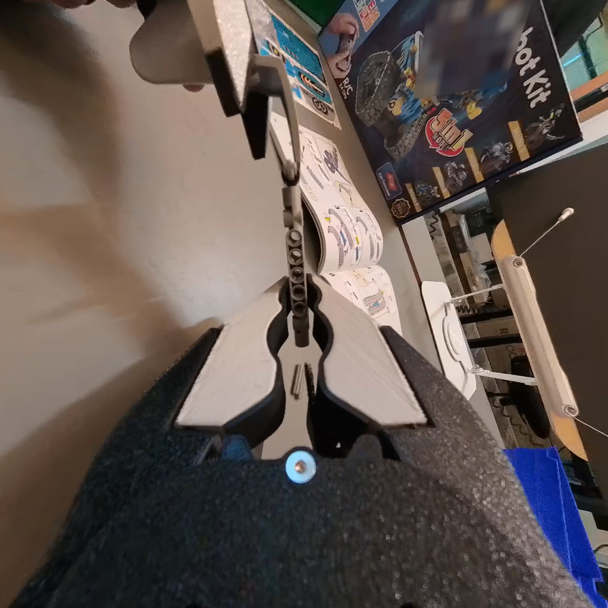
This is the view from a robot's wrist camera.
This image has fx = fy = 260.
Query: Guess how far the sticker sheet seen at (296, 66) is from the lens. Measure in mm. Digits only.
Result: 331
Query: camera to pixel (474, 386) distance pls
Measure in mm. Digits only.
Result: 511
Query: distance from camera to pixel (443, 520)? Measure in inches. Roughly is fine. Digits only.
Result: 2
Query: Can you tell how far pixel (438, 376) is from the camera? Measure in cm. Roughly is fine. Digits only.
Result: 8
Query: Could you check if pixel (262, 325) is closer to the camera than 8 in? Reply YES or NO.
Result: YES
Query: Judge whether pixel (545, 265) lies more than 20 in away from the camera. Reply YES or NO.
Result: NO
